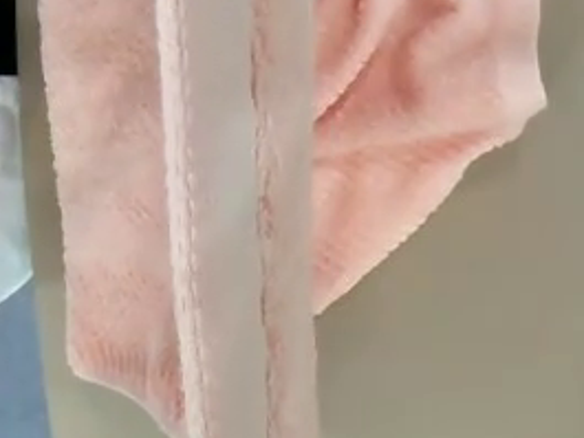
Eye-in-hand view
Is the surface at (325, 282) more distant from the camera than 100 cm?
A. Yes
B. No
B
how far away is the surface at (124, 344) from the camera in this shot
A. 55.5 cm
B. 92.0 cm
A
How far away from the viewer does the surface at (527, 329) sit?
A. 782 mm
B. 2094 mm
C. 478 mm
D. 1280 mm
C
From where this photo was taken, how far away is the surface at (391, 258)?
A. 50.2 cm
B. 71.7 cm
A
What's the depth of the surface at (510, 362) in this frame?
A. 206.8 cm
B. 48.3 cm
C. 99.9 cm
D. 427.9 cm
B
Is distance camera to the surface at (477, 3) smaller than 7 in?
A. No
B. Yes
A
